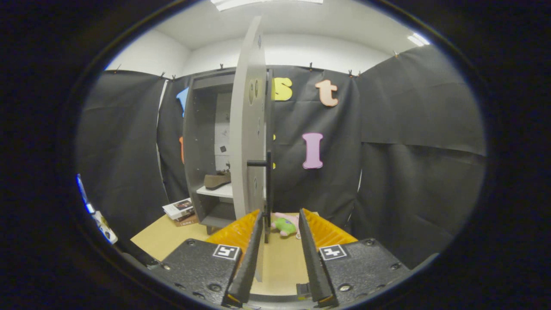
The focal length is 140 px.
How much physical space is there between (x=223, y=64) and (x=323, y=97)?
3.384 ft

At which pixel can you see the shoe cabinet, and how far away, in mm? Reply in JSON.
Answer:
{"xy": [202, 151], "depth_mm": 662}

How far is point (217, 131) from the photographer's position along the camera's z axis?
0.786 meters

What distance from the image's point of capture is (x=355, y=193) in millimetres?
1137

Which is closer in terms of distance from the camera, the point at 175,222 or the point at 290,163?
the point at 175,222

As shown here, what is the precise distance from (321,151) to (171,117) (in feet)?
4.494

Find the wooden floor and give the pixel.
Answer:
[163,236]

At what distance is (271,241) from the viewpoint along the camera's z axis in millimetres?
659

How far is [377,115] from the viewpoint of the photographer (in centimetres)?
83.0

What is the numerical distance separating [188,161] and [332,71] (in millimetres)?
1372

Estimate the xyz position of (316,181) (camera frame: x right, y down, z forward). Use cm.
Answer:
(30.5, 20.0, 113.9)

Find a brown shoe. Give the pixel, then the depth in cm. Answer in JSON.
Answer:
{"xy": [217, 179], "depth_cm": 64.2}

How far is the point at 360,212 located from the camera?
1031 millimetres

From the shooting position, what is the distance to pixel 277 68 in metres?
0.969

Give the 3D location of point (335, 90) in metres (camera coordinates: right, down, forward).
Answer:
(0.476, -0.688, 1.003)

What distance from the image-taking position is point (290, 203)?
1.169 meters

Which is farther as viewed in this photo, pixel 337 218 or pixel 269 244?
pixel 337 218

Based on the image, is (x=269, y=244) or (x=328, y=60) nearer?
(x=269, y=244)

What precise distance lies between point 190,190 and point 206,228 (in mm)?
299

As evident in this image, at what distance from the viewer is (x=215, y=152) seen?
0.799m
